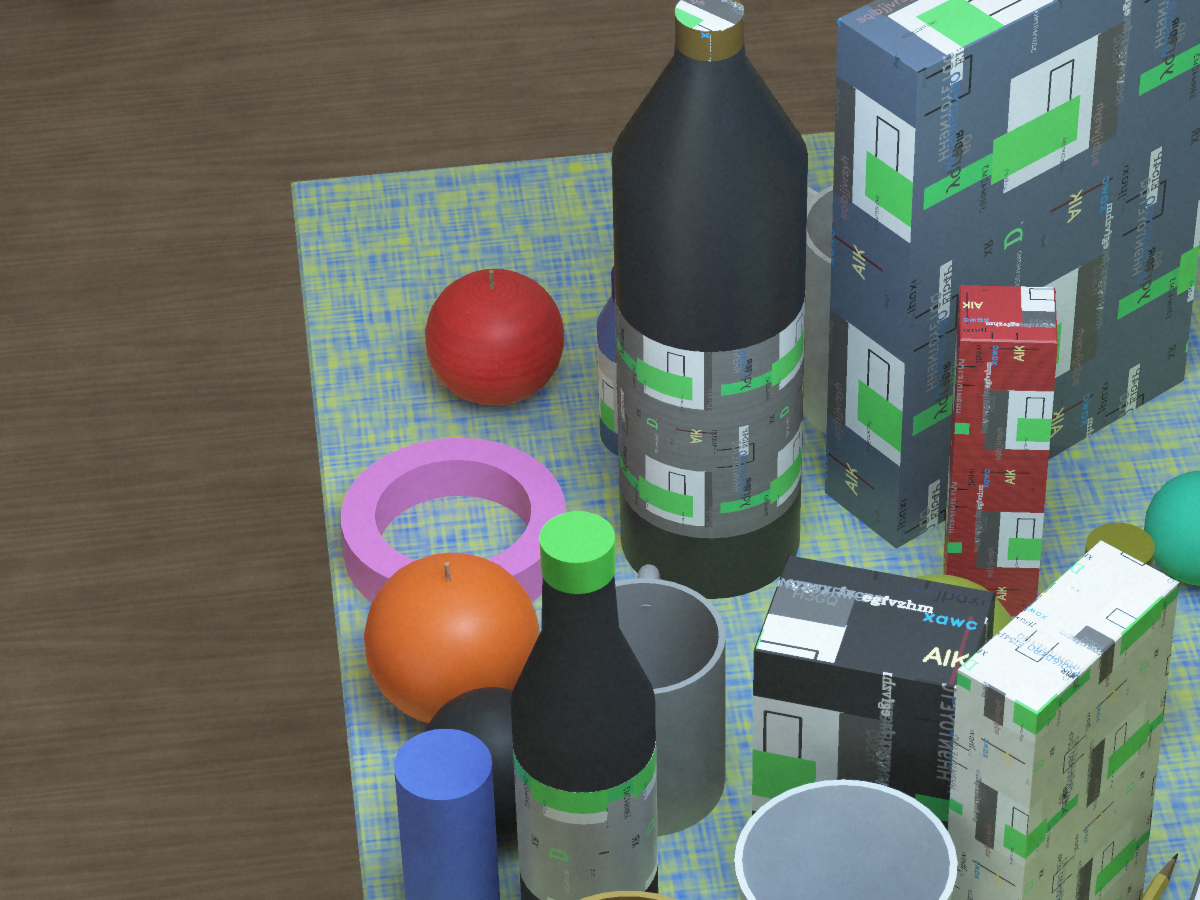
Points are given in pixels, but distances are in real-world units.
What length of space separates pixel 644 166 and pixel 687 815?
0.956ft

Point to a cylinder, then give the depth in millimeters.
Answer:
(447, 817), 1532 millimeters

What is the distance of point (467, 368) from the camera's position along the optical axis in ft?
5.941

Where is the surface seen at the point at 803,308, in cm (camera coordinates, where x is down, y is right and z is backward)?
(-6.5, 9.4, -166.3)

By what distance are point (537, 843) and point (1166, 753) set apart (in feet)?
1.041

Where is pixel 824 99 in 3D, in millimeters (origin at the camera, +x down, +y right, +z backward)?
(-300, 192, -3097)

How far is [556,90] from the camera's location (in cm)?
311.5

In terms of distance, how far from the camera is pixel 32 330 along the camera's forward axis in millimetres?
2886

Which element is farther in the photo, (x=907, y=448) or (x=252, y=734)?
(x=252, y=734)

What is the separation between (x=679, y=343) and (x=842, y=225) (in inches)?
4.02

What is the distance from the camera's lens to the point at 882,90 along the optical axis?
1.601 meters

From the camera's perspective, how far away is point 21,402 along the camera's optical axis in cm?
282.0

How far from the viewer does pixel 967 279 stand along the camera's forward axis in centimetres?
168.0

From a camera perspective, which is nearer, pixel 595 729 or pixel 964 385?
pixel 595 729

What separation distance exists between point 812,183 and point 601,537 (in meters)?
0.590

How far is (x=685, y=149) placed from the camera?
62.21 inches

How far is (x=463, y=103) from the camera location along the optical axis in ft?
10.182

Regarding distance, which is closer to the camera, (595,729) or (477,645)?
(595,729)
